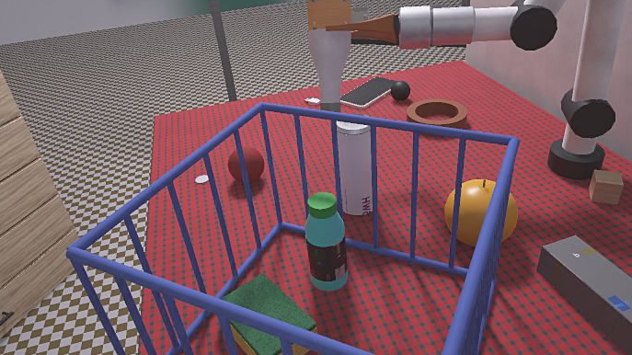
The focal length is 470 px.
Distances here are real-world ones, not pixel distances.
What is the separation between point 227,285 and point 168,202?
226 mm

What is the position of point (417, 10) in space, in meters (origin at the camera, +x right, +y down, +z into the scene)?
(0.132, -0.219, 0.614)

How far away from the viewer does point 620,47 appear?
27.42 inches

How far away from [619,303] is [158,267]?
50.8 centimetres

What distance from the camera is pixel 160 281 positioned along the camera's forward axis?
30.8 centimetres

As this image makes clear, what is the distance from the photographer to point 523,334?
0.47 meters

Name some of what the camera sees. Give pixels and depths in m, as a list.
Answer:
- can [355, 167]: 0.599 m
- sponge [273, 306]: 0.482 m
- phone [367, 93]: 0.971 m
- ball [251, 164]: 0.708 m

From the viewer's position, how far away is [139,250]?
1.334 feet

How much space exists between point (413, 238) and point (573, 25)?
508 mm

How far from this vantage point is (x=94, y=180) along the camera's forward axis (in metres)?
2.19

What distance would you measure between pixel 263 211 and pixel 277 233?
6.2 cm

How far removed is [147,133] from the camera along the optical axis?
2.56 metres

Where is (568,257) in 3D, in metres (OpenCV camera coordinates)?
(0.266, 0.085, 0.495)

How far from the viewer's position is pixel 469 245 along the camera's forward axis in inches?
22.11

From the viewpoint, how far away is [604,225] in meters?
0.59
